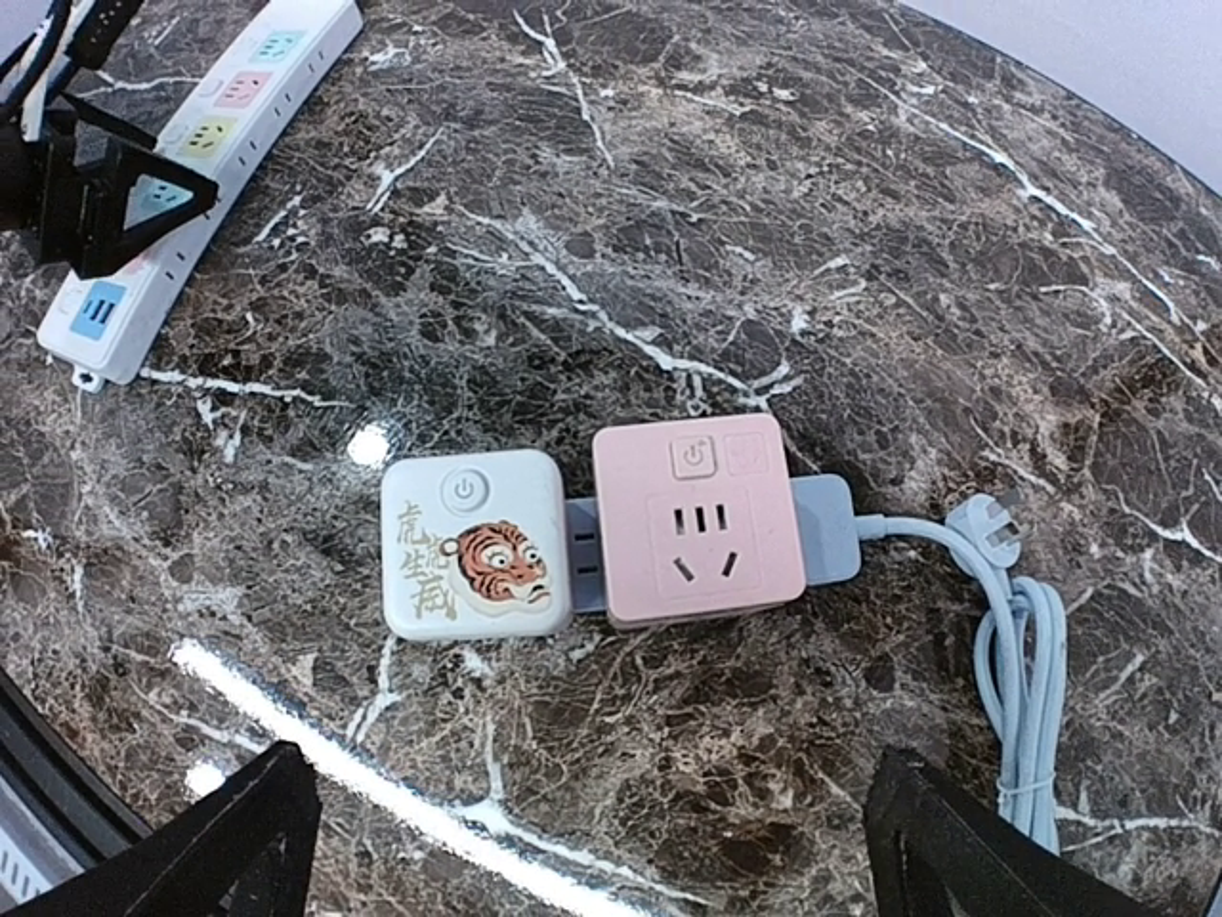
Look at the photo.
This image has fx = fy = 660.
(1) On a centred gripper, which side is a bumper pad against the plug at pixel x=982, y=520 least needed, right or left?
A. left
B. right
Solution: A
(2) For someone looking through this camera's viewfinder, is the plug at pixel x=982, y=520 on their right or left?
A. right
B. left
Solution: A
